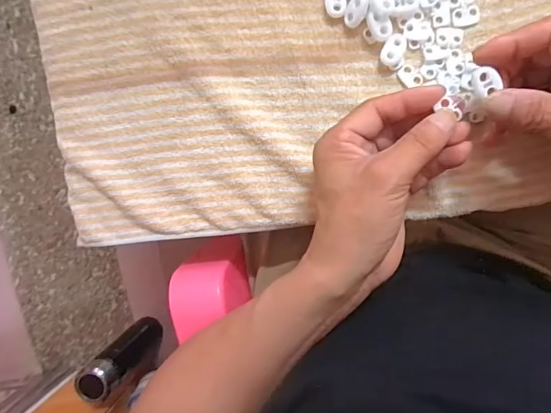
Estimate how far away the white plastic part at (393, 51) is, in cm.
29.3
